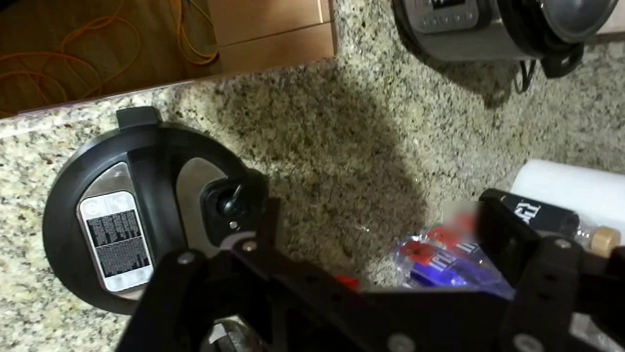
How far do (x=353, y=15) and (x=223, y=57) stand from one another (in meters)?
0.671

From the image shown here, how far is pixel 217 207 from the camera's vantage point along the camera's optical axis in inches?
15.51

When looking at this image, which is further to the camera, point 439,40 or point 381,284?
point 381,284

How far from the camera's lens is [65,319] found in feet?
1.296

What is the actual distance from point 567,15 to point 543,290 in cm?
41.8

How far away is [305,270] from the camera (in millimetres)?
95

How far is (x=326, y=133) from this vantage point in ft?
1.680

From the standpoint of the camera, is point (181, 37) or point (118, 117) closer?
point (118, 117)

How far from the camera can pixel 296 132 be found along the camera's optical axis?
1.598ft

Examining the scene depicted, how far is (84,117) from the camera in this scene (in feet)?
1.181

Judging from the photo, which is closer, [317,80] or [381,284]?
[317,80]

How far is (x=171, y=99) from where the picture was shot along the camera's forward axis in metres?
0.398

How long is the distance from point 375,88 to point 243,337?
40.4 cm

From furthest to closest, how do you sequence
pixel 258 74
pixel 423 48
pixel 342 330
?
pixel 423 48 → pixel 258 74 → pixel 342 330

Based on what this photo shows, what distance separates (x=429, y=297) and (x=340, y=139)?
44.0 cm

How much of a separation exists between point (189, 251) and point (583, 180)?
0.788 m

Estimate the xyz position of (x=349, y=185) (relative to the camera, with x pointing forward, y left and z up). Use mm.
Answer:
(554, -53, -13)

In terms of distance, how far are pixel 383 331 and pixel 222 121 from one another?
0.395 m

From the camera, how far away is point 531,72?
2.299 ft

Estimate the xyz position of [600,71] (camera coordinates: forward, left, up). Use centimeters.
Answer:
(84.6, -67.4, 24.9)

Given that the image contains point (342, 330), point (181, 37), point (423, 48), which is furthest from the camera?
point (181, 37)

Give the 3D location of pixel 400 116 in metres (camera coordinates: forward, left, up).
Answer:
(0.574, -0.137, 0.096)

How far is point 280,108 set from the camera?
468 mm
